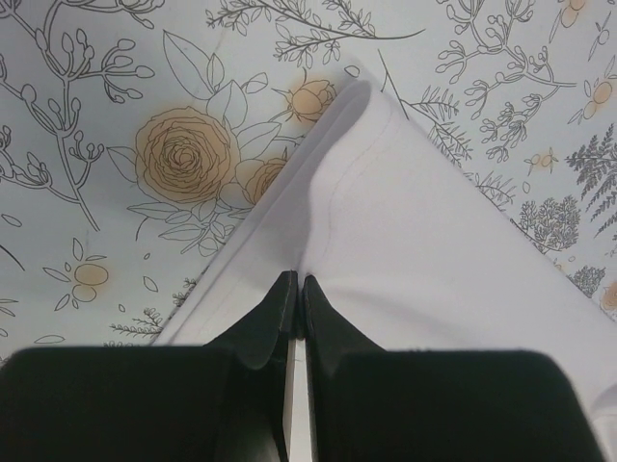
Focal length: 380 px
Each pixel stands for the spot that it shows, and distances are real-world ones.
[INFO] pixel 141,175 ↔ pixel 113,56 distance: 4.3 cm
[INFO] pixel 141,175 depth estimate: 14.7 cm
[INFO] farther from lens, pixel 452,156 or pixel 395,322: Pixel 395,322
